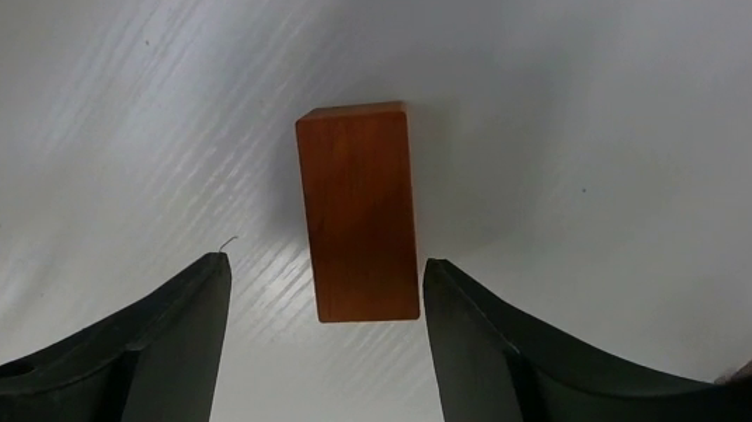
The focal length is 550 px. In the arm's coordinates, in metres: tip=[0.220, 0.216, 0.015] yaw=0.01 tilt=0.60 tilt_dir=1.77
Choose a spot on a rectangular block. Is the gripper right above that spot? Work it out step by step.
Rectangular block: at (354, 147)
Where the gripper would land: (324, 265)
Error right in the image ≈ 0.008 m
Error up in the image ≈ 0.033 m
Image right, in the arm's axes = (cos(yaw), sin(yaw)) = (cos(0.01), sin(0.01)) = (1.000, 0.010)
Image up, in the arm's axes = (-sin(yaw), cos(yaw)) = (-0.010, 1.000)
Move = error right × image right + error up × image up = 0.008 × (1.000, 0.010) + 0.033 × (-0.010, 1.000) = (0.008, 0.033) m
Goal = tip + move = (0.220, 0.216) + (0.008, 0.033) = (0.228, 0.249) m
Length of the move = √(0.008² + 0.033²) = 0.034 m
Lined up (within 0.02 m)? 0.034 ≥ 0.02, so no
